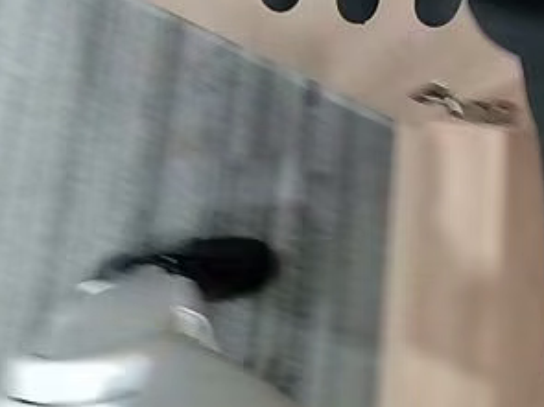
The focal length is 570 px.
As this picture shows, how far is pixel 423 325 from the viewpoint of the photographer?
62.4 cm

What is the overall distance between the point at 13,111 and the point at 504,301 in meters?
0.56

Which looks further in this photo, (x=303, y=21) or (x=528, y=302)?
(x=528, y=302)

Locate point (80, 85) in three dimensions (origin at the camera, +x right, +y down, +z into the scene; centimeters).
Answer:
(-20.5, -12.8, 62.8)

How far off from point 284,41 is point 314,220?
21.7cm

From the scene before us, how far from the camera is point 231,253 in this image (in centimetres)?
64.2

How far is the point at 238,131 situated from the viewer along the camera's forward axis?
2.168ft

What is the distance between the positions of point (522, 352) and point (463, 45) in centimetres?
38.4

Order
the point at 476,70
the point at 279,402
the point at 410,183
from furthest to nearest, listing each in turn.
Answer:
the point at 410,183
the point at 476,70
the point at 279,402

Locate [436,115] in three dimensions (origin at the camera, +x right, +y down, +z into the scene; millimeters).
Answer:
(173, -94, 592)

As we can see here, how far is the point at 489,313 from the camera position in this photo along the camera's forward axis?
63.6 centimetres

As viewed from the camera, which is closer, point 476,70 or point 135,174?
point 476,70

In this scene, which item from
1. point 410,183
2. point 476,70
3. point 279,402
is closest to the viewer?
point 279,402

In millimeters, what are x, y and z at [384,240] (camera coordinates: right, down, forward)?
(135, 43, 687)

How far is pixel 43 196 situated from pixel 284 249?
0.859ft

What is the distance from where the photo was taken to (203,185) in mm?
651

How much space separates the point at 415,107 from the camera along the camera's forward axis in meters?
0.59

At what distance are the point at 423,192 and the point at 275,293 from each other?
0.20 m

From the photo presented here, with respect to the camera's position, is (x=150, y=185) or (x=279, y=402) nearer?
(x=279, y=402)

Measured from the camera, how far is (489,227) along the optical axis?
0.64 meters

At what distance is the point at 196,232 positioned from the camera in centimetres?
64.8

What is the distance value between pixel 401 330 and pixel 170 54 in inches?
15.60

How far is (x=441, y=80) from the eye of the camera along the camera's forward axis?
1.646 ft
